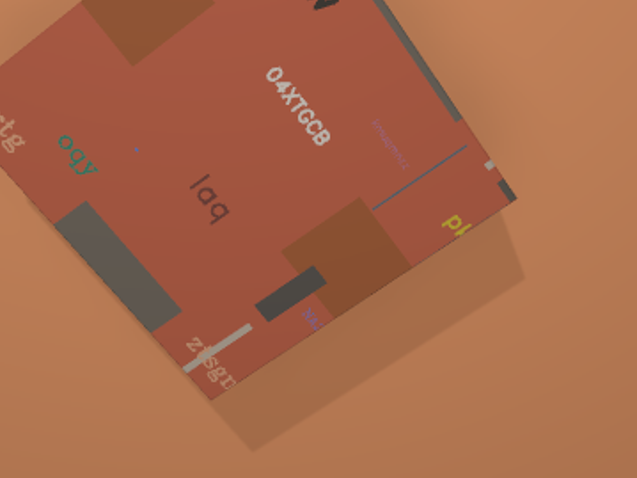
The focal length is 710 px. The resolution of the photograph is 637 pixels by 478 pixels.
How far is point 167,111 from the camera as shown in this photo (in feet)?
0.89

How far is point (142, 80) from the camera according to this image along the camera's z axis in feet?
0.87

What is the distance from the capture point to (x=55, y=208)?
28.4cm

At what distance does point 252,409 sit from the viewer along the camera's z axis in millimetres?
387

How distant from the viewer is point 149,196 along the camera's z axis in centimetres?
28.5

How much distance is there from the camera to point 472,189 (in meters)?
0.29

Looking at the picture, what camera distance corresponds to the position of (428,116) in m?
0.28

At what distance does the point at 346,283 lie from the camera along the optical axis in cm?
30.5
